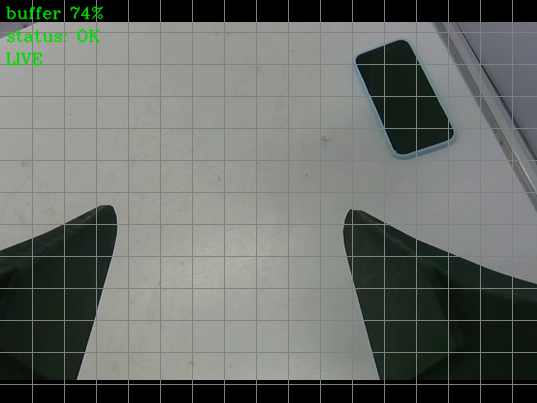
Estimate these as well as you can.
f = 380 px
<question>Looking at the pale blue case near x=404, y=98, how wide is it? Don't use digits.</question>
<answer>seven centimetres</answer>
